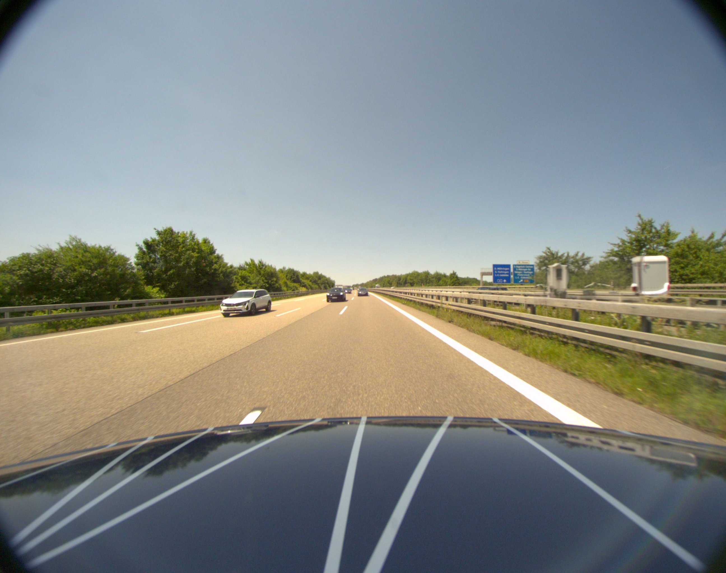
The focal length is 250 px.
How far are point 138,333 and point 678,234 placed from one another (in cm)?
3954

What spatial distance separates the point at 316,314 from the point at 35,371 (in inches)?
450

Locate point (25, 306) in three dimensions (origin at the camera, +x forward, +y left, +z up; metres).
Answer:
(12.42, 16.50, -0.84)

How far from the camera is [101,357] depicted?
22.7 feet

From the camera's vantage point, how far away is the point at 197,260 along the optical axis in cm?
2468

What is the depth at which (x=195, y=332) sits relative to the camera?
10472 mm

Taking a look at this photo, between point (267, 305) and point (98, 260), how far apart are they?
998 cm

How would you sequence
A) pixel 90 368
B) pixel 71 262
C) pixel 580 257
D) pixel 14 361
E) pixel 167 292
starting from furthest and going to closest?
1. pixel 580 257
2. pixel 167 292
3. pixel 71 262
4. pixel 14 361
5. pixel 90 368

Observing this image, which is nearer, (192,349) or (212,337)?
(192,349)

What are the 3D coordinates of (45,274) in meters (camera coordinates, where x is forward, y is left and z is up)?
(13.27, 16.61, 0.76)

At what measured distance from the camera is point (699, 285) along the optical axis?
10.6 meters

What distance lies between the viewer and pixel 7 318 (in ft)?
38.2

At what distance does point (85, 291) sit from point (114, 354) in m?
11.3

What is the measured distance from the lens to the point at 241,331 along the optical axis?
10.4 m

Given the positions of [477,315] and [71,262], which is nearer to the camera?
[477,315]

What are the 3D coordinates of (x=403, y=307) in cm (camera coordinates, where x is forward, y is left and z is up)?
(1924, -297, -135)

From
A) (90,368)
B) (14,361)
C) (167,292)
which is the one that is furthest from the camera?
(167,292)

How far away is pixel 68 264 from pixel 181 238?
11.6 meters

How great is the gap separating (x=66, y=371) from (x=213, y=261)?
81.8ft

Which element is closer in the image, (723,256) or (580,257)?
(723,256)

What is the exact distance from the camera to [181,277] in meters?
22.4

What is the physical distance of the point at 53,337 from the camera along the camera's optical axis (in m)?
10.6

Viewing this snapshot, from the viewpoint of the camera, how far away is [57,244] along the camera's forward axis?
15.2 meters
